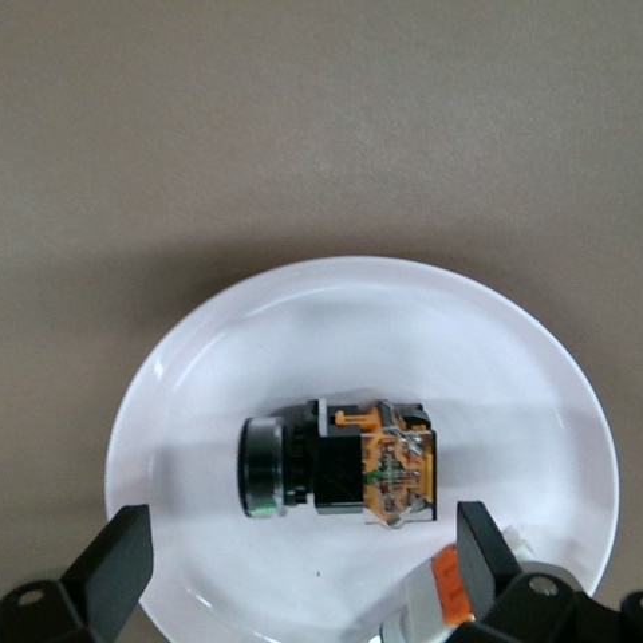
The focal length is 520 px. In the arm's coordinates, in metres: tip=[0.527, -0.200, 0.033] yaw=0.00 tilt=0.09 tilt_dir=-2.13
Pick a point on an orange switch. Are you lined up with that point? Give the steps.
Orange switch: at (336, 462)
Going straight down, the gripper lands at: (307, 491)
Offset right in the image ≈ 0.010 m
Offset up in the image ≈ 0.011 m
Image right, in the arm's axes = (cos(yaw), sin(yaw)) = (cos(0.00), sin(0.00)) = (1.000, 0.000)
Image up, in the arm's axes = (-sin(yaw), cos(yaw)) = (0.000, 1.000)
Move = offset right × image right + offset up × image up = 0.010 × (1.000, 0.000) + 0.011 × (0.000, 1.000) = (0.010, 0.011) m
Target = tip + move = (0.527, -0.200) + (0.010, 0.011) = (0.537, -0.189) m
Distance to move = √(0.010² + 0.011²) = 0.015 m
Lined up (within 0.02 m)? 0.015 < 0.02, so yes
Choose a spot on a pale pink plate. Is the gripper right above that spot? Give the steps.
Pale pink plate: at (442, 322)
Going straight down, the gripper lands at: (307, 491)
Offset right in the image ≈ 0.048 m
Offset up in the image ≈ 0.055 m
Image right, in the arm's axes = (cos(yaw), sin(yaw)) = (cos(0.00), sin(0.00)) = (1.000, 0.000)
Image up, in the arm's axes = (-sin(yaw), cos(yaw)) = (0.000, 1.000)
Move = offset right × image right + offset up × image up = 0.048 × (1.000, 0.000) + 0.055 × (0.000, 1.000) = (0.048, 0.055) m
Target = tip + move = (0.527, -0.200) + (0.048, 0.055) = (0.575, -0.145) m
Distance to move = √(0.048² + 0.055²) = 0.073 m
Lined up (within 0.02 m)? 0.073 ≥ 0.02, so no
